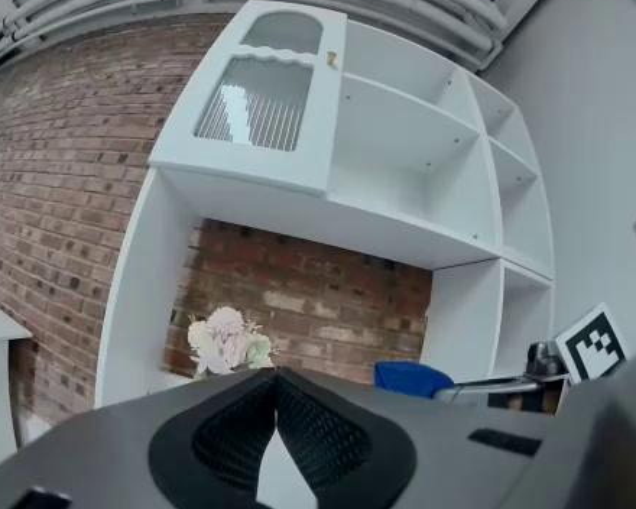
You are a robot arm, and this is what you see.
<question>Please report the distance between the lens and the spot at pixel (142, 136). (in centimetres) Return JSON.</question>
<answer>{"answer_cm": 58.1}</answer>
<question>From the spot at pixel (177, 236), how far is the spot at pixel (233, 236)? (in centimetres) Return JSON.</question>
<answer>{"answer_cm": 19.0}</answer>
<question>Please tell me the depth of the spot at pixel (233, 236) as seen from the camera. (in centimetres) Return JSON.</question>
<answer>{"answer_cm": 59.8}</answer>
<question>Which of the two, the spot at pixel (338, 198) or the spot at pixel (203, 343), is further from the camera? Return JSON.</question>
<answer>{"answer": "spot at pixel (338, 198)"}</answer>
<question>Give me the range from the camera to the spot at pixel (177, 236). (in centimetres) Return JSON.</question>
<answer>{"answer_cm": 42.1}</answer>
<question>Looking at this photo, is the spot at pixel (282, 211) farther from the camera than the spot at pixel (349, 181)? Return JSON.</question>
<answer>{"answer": false}</answer>
